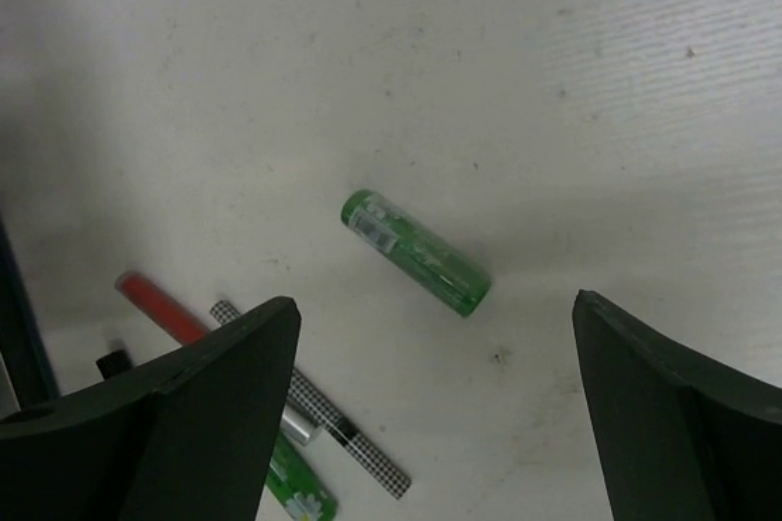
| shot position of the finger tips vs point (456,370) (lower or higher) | Higher. |
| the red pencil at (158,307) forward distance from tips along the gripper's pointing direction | 7.3 cm. |
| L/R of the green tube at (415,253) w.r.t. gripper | Left. |
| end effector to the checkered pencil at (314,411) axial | 2.4 cm. |
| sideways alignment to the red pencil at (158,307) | Left 14.5 cm. |
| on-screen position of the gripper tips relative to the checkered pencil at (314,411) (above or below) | Above. |
